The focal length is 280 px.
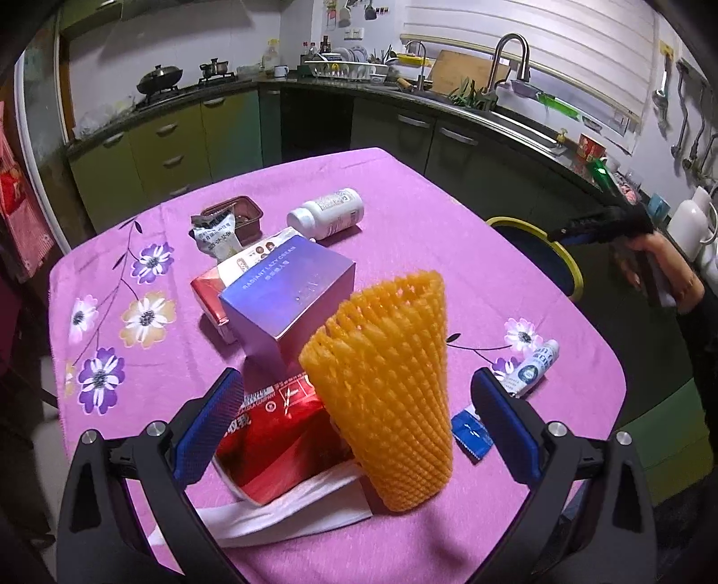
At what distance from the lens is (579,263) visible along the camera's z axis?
24.99 inches

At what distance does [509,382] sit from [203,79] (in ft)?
7.30

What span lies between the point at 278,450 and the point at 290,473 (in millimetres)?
19

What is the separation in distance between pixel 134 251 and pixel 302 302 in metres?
0.29

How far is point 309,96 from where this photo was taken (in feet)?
3.61

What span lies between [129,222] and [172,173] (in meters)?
1.45

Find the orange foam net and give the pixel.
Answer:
[386,382]

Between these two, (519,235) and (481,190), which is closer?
(519,235)

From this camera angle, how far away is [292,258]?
0.590 ft

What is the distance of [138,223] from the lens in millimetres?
288

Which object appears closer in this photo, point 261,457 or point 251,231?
point 261,457

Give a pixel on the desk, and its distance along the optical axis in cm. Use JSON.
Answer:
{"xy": [426, 234], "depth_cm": 34.1}

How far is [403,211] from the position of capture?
37.0 cm

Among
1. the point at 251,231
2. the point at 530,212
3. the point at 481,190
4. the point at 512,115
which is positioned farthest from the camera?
the point at 512,115

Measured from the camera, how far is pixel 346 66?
3.645 ft

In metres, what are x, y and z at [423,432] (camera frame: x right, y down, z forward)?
(0.030, 0.061, 0.109)

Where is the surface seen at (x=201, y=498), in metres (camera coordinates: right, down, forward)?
(-0.107, 0.141, 0.129)

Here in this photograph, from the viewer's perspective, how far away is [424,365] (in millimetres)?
97

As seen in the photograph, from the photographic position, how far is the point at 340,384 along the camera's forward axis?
0.08 m
